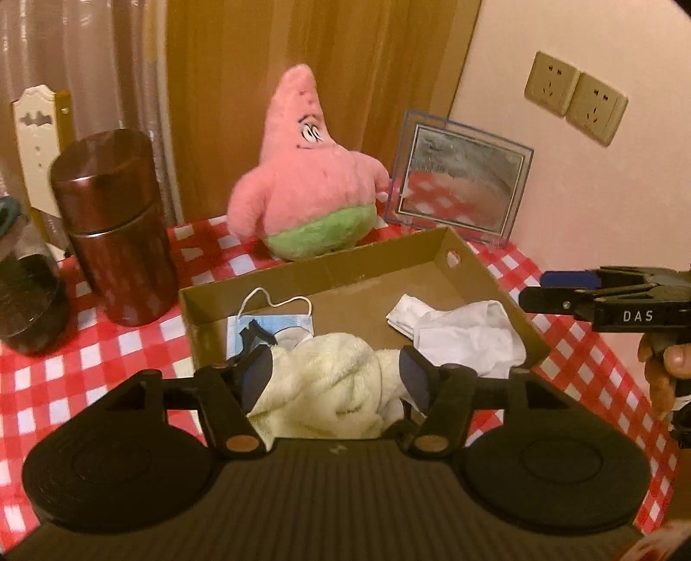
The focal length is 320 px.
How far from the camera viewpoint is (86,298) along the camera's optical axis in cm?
32.1

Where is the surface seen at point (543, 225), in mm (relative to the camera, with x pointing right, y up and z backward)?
(352, 82, -465)

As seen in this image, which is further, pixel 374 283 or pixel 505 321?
pixel 374 283

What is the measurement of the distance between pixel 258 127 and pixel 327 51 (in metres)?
0.144

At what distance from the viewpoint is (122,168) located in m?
0.215

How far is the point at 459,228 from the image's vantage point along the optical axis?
494 millimetres

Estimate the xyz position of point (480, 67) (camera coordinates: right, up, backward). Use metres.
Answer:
(0.263, 0.378, -0.459)

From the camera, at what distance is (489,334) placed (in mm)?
268

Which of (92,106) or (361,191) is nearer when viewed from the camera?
(361,191)

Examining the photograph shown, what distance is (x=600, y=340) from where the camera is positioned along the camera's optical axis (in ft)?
1.279

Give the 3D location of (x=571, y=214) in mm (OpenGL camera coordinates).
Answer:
(377, 94, -412)

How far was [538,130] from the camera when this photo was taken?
1.365ft

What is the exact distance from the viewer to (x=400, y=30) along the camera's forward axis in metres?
0.381

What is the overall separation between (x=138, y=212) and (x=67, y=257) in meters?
0.251

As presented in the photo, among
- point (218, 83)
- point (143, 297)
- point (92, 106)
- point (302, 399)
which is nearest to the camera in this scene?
point (302, 399)

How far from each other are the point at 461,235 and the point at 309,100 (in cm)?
31.5

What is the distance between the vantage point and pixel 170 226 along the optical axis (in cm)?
44.0

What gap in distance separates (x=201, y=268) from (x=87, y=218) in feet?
0.602

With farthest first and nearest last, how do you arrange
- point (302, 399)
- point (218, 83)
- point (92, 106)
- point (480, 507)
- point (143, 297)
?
point (92, 106)
point (218, 83)
point (143, 297)
point (302, 399)
point (480, 507)

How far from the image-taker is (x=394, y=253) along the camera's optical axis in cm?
39.7

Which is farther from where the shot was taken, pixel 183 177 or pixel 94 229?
pixel 183 177

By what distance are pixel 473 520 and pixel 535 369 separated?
0.396m

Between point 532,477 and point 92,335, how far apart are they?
407 millimetres
